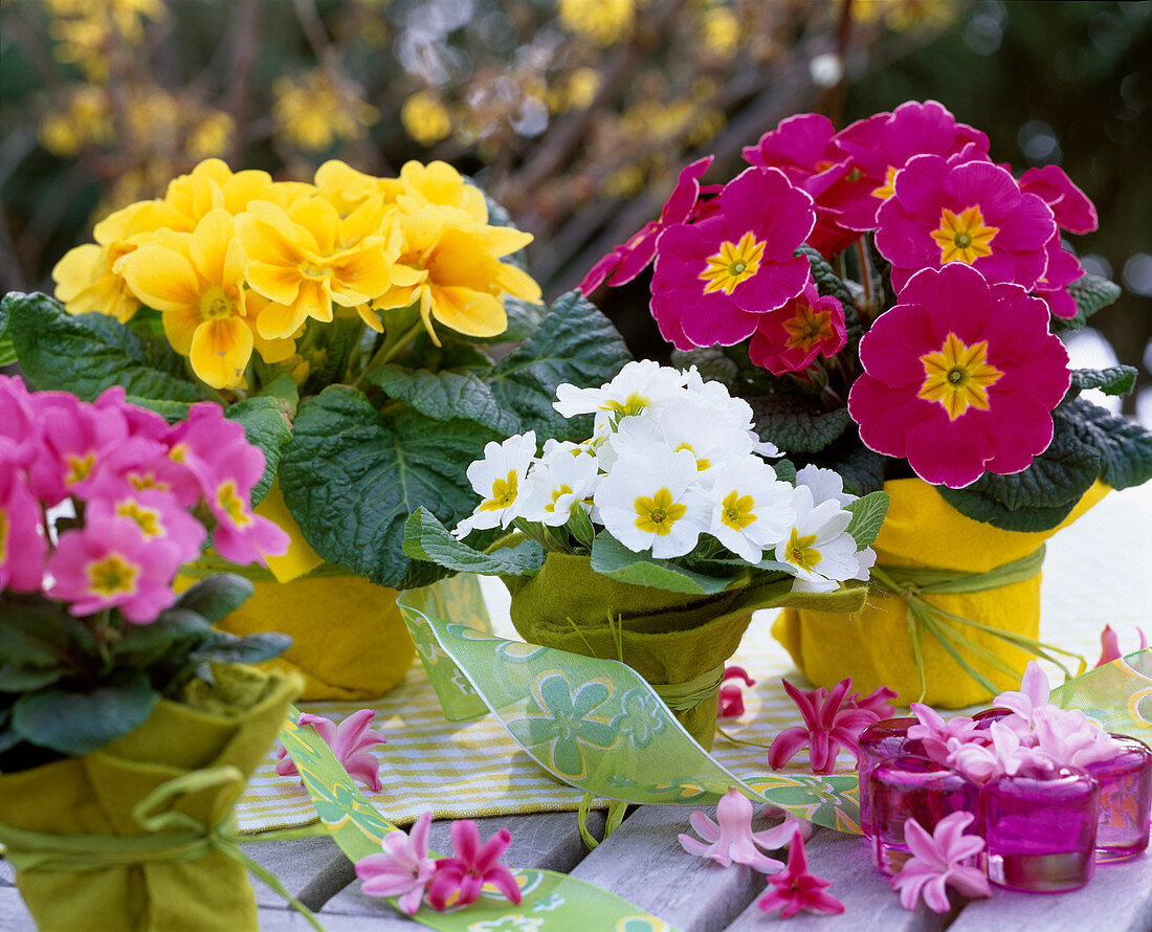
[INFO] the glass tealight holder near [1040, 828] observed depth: 51.2 cm.
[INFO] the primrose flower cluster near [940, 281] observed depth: 58.3 cm.
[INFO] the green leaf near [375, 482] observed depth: 63.1 cm.
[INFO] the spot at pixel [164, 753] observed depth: 46.4 cm.
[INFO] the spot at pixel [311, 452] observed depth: 61.9 cm.
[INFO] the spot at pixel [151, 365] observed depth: 66.7 cm.
